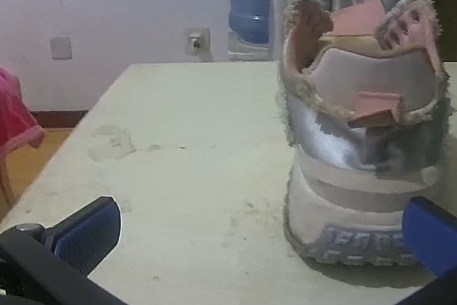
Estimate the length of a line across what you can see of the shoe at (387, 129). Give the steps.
Physical size ≈ 8.7 cm
Edge pixels: (288, 131), (447, 129)
Size in the image = √((447 - 288)² + (131 - 129)²) = 159 px
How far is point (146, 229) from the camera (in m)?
0.260
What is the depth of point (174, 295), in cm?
21.0
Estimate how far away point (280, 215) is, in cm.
27.3
